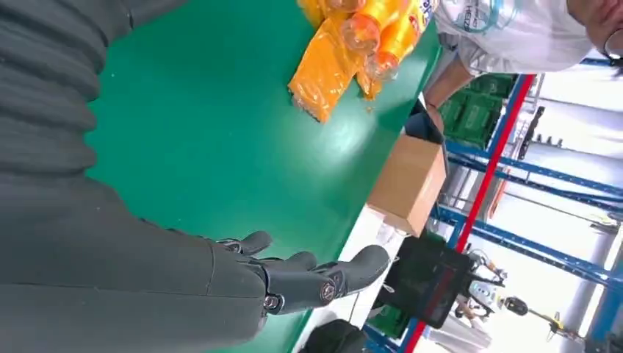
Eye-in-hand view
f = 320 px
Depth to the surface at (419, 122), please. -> Maybe 84.6 centimeters.
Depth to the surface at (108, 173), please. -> Maybe 29.1 centimeters.
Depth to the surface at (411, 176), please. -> Maybe 78.8 centimeters.
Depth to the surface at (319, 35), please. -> Maybe 45.6 centimeters.
